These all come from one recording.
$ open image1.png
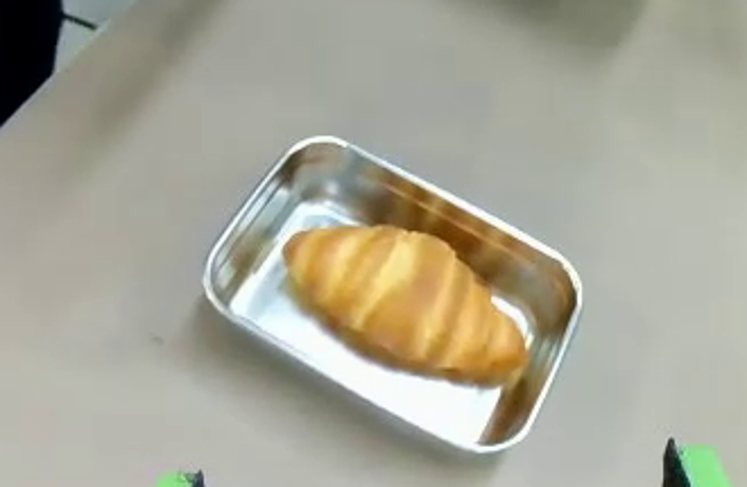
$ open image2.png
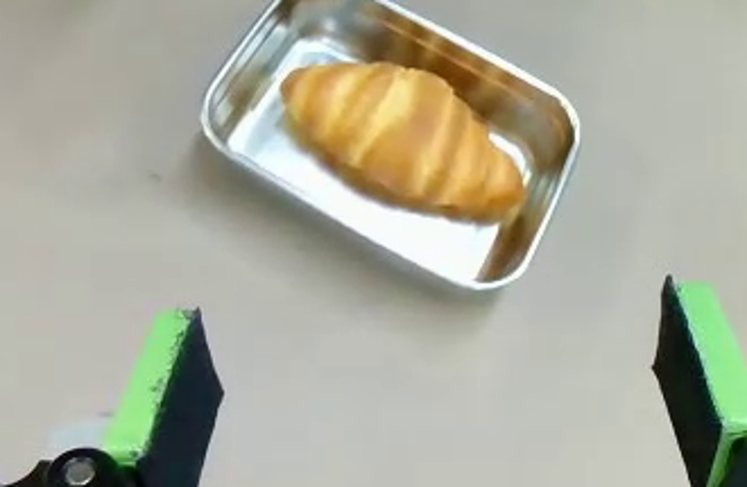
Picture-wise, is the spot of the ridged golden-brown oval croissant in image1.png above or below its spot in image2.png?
below
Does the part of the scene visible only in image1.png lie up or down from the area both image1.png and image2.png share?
up
